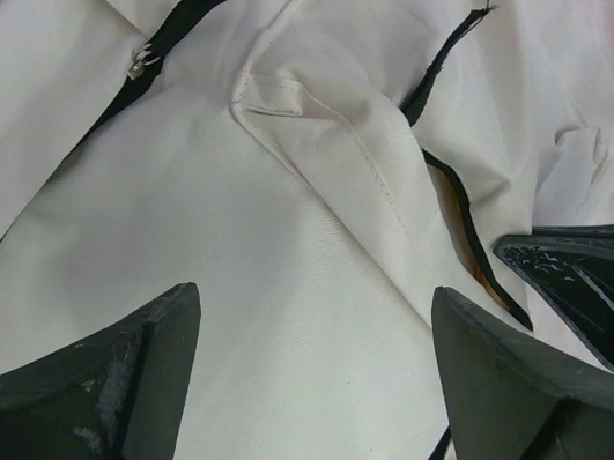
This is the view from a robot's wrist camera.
Q: distance from camera to pixel <555, 401>? Roughly is fine.
A: About 71mm
Q: between pixel <249, 234> and pixel <460, 372> which is further from camera
A: Pixel <249, 234>
Q: Depth estimate for pixel <465, 155>, please. Roughly is fine.
A: About 232mm
Q: If I'm looking through this camera, how far away is pixel <598, 334>? Roughly is fine.
A: About 235mm
Q: depth from camera for pixel <367, 49>
Roughly is fine.
A: About 208mm
Q: what is distance of pixel <571, 266> to the camera
Roughly is fine.
A: About 231mm
